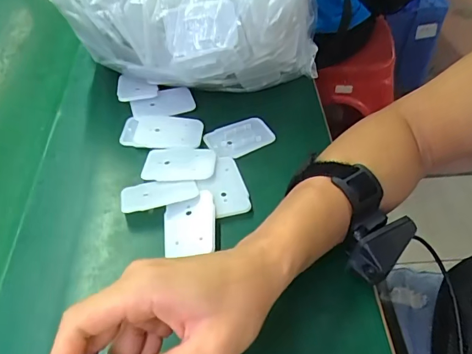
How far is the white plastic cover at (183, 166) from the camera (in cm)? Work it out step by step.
Edge pixels: (143, 165), (215, 162)
Actual span ≈ 6.9 cm
Apparent span = √((215 − 143)² + (165 − 162)²) = 72 px
Focal length ≈ 420 px
Depth = focal length × actual span ÷ apparent span = 420 × 6.9 ÷ 72 = 40.2 cm
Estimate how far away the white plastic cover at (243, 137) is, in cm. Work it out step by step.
Edge pixels: (208, 147), (266, 123)
Actual span ≈ 6.5 cm
Apparent span = √((266 − 208)² + (147 − 123)²) = 63 px
Depth = focal length × actual span ÷ apparent span = 420 × 6.5 ÷ 63 = 43.3 cm
